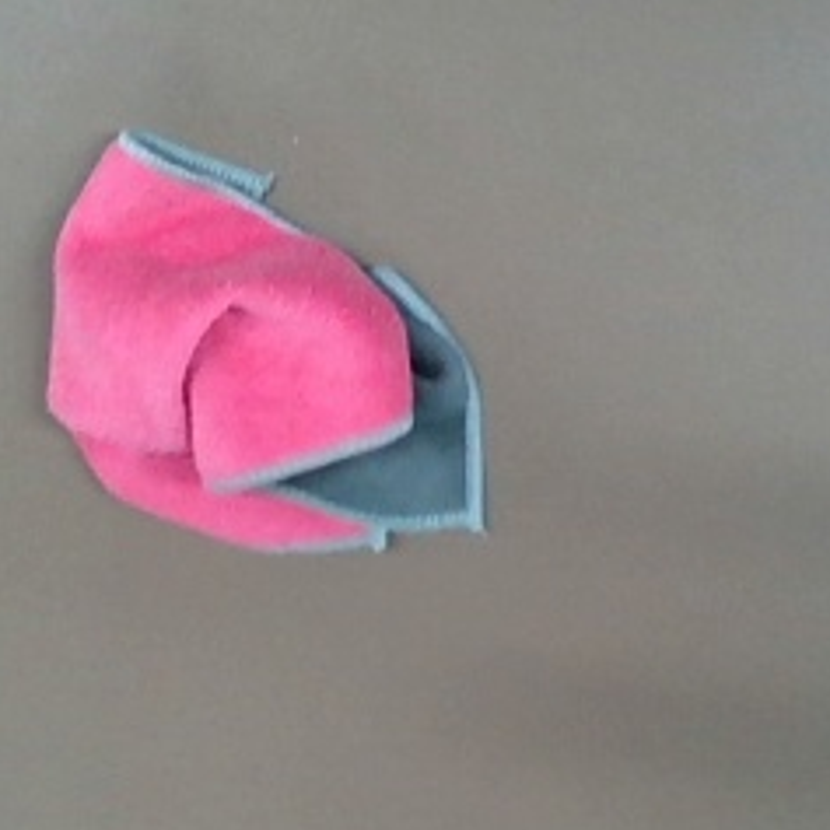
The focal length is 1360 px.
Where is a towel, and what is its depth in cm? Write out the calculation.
Location: (260, 386)
Endpoints: (56, 293), (478, 434)
Apparent size = √((478 - 56)² + (434 - 293)²) = 445 px
True size ≈ 16.9 cm
Depth = focal length · true size / apparent size = 1360 · 16.9 / 445 = 51.6 cm
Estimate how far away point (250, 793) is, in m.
0.572
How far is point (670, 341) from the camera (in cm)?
53.1
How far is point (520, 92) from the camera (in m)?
0.508
